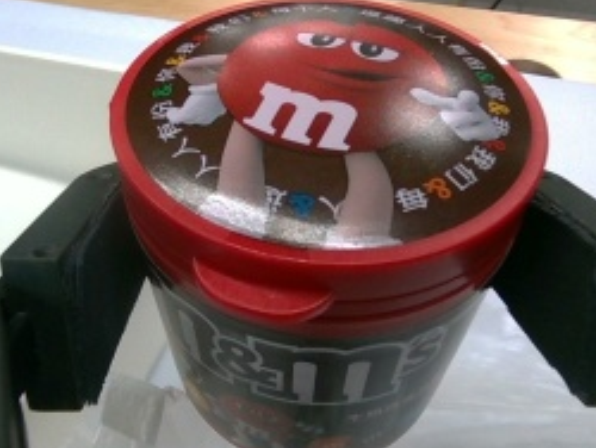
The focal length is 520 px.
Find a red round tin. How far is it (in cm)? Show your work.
Position in the image: (330, 129)
Edge pixels: (112, 120), (475, 301)
Size in the image = √((475 − 112)² + (301 − 120)²) = 406 px
True size ≈ 5.6 cm
Depth = focal length × true size ÷ size in the image = 520 × 5.6 ÷ 406 = 7.2 cm
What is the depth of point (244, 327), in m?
0.066
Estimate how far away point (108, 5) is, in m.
0.478
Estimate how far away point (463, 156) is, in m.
0.069
